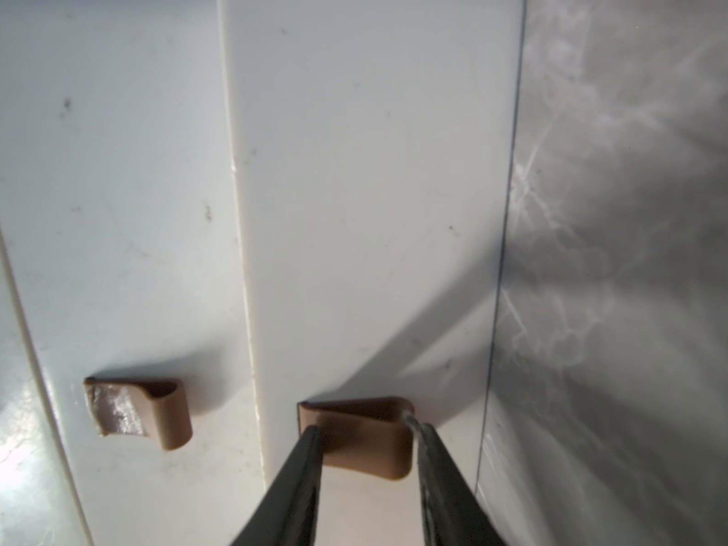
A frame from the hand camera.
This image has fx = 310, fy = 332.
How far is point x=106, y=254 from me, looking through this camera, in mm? 91 millimeters
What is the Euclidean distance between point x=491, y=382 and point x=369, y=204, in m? 0.068 meters
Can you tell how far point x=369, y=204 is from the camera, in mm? 82 millimeters
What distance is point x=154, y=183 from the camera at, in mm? 87 millimeters
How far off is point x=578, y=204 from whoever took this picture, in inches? 2.4 inches
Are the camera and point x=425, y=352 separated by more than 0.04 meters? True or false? true
